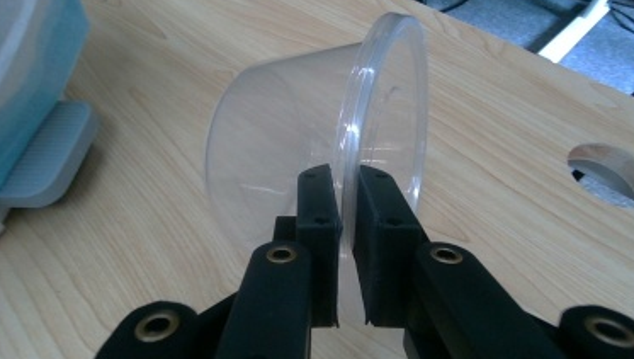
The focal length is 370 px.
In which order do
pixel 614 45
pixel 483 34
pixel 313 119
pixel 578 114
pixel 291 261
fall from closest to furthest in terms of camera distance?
1. pixel 291 261
2. pixel 313 119
3. pixel 578 114
4. pixel 483 34
5. pixel 614 45

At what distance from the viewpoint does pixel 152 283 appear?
0.181 m

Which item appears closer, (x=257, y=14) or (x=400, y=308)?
(x=400, y=308)

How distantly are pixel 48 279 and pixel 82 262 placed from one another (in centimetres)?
1.7

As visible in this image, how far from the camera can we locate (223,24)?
12.44 inches

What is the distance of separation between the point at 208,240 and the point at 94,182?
83 millimetres

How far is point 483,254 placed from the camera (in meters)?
0.197

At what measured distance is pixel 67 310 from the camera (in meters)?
0.172

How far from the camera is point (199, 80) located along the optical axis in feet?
0.893

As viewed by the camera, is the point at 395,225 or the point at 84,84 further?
the point at 84,84

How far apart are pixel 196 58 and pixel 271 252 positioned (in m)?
0.254

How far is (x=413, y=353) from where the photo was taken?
0.073 m

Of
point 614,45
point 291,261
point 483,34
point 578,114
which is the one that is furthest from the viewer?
point 614,45

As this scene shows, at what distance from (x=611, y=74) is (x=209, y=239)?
60.46 inches

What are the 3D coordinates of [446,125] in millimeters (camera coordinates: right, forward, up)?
(87, 253, 37)

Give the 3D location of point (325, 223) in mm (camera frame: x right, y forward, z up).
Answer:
(2, 80, -10)

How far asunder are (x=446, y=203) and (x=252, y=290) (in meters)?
0.174

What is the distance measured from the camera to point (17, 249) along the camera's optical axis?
0.618ft

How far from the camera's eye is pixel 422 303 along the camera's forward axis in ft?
0.236

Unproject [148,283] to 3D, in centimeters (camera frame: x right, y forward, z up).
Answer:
(-8.5, 18.1, -5.2)

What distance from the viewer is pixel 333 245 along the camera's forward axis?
7.9 cm

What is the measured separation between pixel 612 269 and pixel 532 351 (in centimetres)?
19.1
